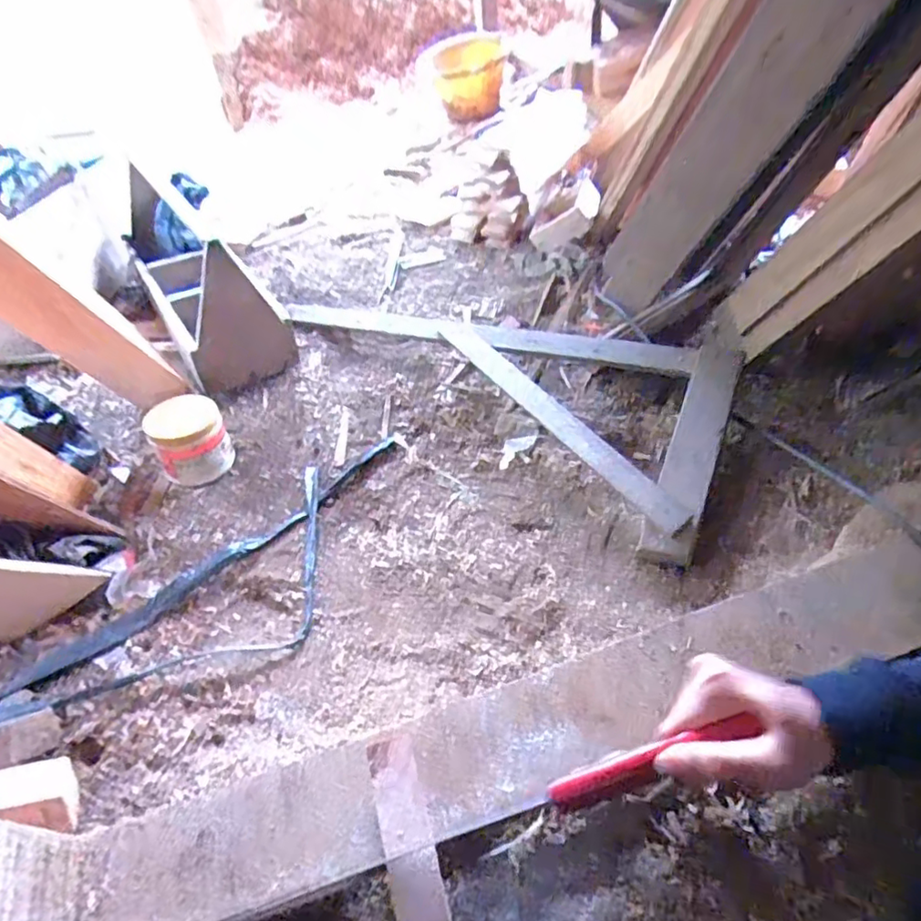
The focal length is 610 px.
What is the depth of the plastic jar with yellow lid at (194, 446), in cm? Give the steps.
Opposite edges: (170, 398), (212, 482)
Physical span ≈ 13.5 cm
Span in the image = √((212 − 170)² + (482 − 398)²) = 94 px
Depth = focal length × physical span / span in the image = 610 × 13.5 / 94 = 87.6 cm
